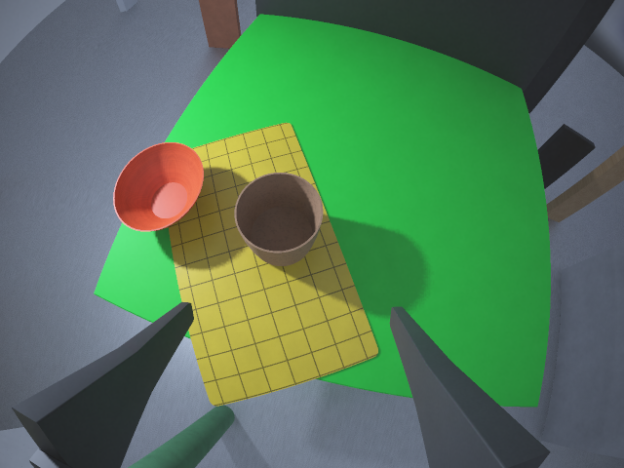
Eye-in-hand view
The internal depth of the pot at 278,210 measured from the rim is 8.4 centimeters.
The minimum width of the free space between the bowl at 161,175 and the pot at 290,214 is 6.9 centimeters.
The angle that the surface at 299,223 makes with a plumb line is 90°.
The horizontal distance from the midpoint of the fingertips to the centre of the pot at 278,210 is 14.6 centimeters.
